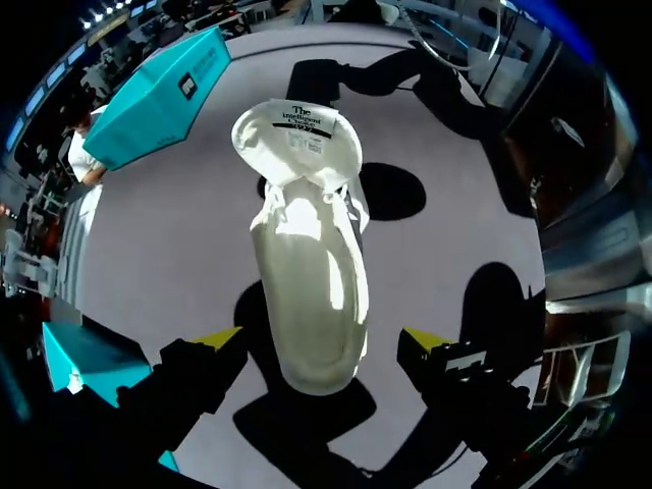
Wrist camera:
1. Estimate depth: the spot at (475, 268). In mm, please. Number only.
230
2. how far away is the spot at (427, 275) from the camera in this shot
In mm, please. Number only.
233
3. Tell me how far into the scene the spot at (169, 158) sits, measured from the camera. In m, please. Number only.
0.312
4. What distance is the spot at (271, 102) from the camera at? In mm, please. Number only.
90
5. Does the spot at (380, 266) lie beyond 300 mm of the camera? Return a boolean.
false
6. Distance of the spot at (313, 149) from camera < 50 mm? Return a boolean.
false
